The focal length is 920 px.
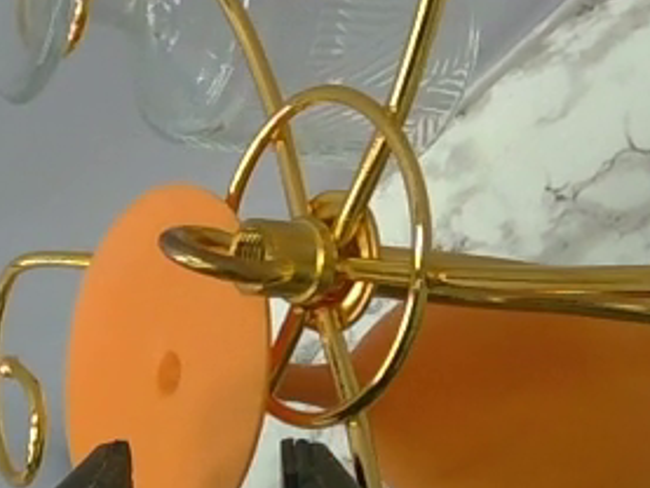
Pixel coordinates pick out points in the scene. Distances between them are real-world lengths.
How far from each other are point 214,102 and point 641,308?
10.7cm

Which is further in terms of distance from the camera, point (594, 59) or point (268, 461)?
point (268, 461)

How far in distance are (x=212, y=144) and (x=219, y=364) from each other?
3.72 inches

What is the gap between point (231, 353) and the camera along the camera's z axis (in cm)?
15.4

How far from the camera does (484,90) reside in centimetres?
57.4

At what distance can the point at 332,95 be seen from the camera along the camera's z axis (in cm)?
15.2

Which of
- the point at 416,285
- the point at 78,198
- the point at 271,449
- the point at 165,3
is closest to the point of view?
the point at 416,285

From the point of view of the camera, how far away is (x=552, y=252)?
0.517 meters

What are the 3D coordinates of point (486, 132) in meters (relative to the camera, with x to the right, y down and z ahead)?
(0.095, -0.065, 0.567)

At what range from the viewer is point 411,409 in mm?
209

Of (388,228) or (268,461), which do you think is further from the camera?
(268,461)

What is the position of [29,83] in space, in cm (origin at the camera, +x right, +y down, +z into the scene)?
(-6.7, -3.6, 20.7)

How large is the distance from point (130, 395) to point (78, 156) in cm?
41.7

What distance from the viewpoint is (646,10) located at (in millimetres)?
493

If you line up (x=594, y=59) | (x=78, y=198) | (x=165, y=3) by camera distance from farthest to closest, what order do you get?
(x=78, y=198), (x=594, y=59), (x=165, y=3)

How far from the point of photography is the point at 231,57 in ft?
0.699

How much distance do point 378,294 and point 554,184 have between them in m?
0.391

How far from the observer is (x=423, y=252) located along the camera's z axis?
0.470 feet

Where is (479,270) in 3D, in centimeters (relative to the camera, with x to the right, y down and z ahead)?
(2.5, 0.5, 15.5)

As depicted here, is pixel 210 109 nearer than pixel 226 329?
No

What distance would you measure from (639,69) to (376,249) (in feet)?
1.249

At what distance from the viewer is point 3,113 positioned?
0.518 m

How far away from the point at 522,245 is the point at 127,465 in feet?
1.387
